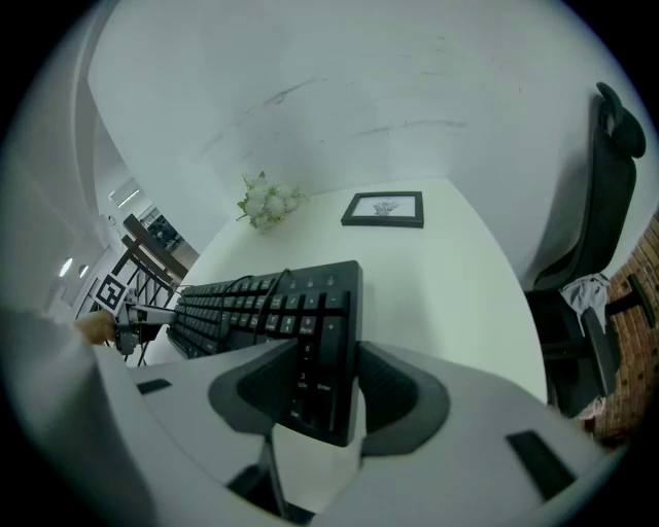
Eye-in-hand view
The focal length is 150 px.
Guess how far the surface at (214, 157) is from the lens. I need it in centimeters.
Roughly 38.9 centimeters from the viewpoint.
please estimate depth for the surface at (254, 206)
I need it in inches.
Around 13.6 inches.
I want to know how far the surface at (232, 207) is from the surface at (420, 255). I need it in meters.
approx 0.662 meters
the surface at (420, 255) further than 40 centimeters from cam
no
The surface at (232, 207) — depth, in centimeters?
54.1 centimeters or so.
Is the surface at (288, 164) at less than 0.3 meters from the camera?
no
